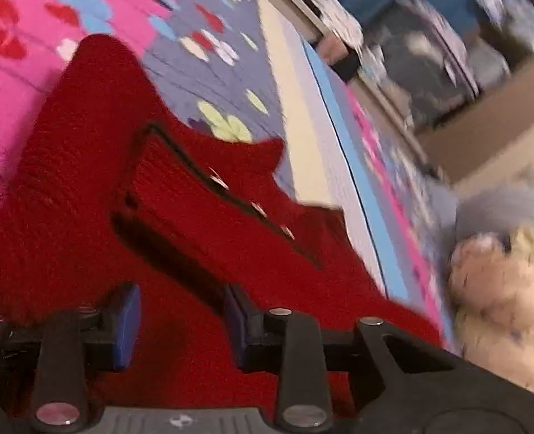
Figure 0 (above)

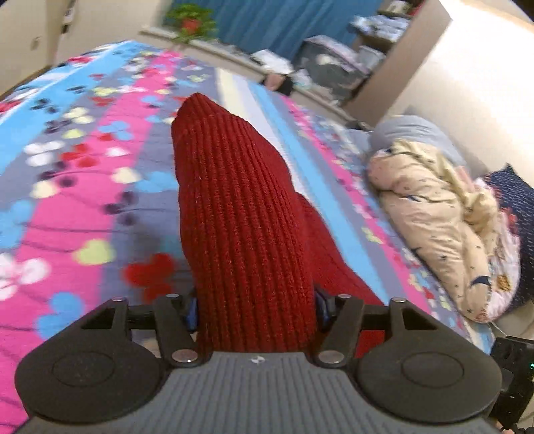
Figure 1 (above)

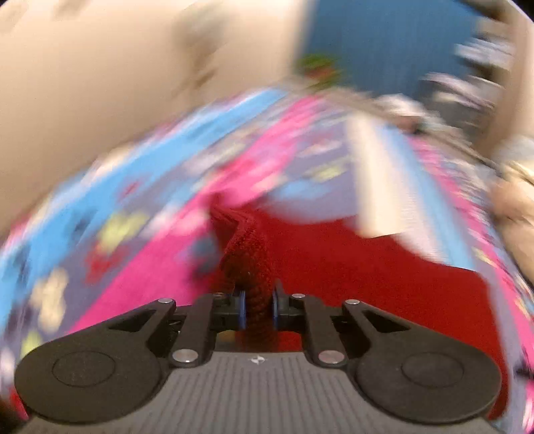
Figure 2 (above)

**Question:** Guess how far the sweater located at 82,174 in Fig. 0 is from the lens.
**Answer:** The sweater located at 82,174 in Fig. 0 is at a depth of 16.4 centimeters.

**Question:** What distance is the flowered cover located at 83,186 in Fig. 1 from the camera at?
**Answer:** The image puts the flowered cover located at 83,186 in Fig. 1 at a depth of 28.0 centimeters.

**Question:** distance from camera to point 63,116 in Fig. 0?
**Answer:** Point 63,116 in Fig. 0 appears at a camera distance of 16.9 centimeters.

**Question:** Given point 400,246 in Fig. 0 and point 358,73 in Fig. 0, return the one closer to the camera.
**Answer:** Of point 400,246 in Fig. 0 and point 358,73 in Fig. 0, the camera is closer to point 400,246 in Fig. 0.

